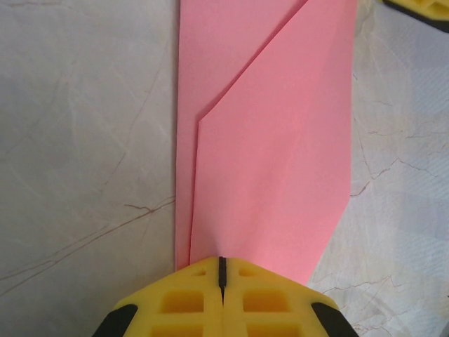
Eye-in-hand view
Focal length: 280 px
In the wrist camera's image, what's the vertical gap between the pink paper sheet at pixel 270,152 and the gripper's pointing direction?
33 millimetres up
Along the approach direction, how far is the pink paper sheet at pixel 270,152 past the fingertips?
27 millimetres
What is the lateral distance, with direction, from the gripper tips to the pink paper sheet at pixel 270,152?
18 millimetres to the right
